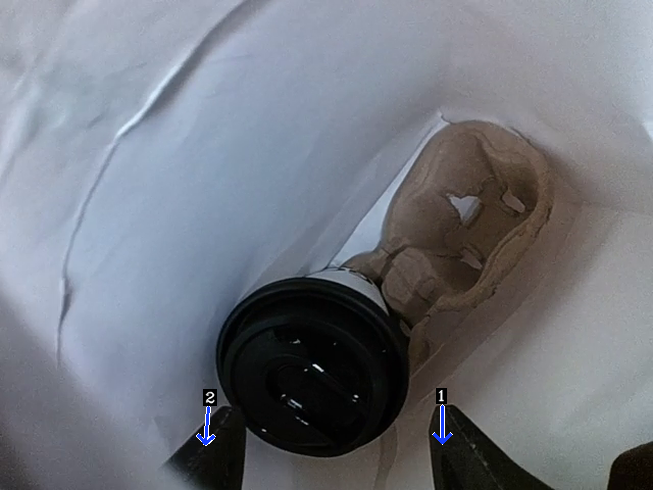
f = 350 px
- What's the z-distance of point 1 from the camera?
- 81 mm.
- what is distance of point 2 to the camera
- 70 mm.
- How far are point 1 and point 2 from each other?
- 62 mm.
